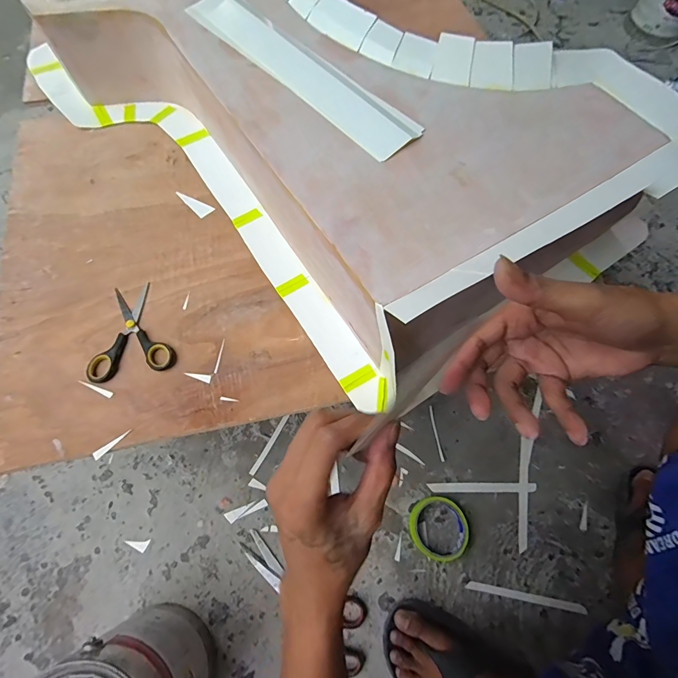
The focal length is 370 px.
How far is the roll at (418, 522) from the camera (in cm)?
59.1
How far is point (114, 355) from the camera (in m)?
0.454
